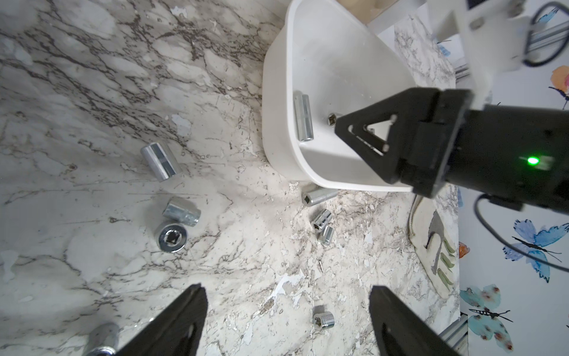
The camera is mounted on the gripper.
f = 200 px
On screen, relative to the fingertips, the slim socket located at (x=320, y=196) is higher.
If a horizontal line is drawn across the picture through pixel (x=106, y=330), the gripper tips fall above it.
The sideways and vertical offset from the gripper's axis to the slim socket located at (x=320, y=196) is 0.040 m to the right and 0.035 m down.
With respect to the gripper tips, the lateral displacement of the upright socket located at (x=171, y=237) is 0.085 m to the left.
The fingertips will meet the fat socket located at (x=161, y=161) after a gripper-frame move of 0.090 m to the left, 0.036 m up and 0.071 m forward.
